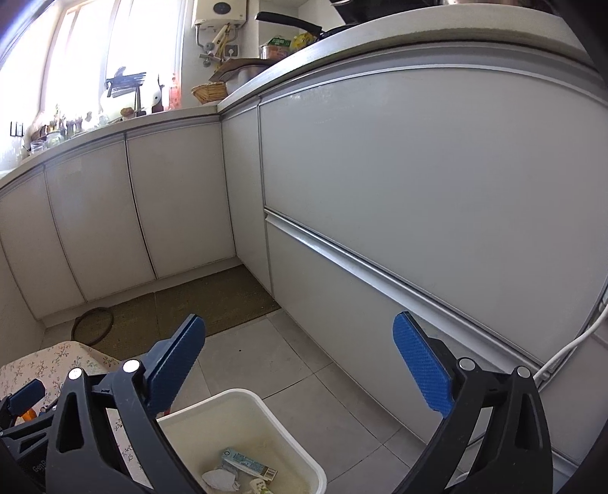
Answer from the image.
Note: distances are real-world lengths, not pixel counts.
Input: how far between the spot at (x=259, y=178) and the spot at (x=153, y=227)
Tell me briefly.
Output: It comes to 53.0 cm.
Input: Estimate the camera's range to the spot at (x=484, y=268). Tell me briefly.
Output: Looks like 20.1 cm.
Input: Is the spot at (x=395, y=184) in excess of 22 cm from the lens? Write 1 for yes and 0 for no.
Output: 1
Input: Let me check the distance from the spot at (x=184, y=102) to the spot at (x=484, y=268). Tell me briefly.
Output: Approximately 156.6 cm.
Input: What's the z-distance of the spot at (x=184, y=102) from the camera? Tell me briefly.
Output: Estimated at 108.2 cm.
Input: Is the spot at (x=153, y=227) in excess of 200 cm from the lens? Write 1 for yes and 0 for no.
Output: 0
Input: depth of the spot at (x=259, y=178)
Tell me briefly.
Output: 63.0 cm.
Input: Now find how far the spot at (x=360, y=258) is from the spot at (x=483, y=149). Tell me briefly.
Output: approx 25.7 cm
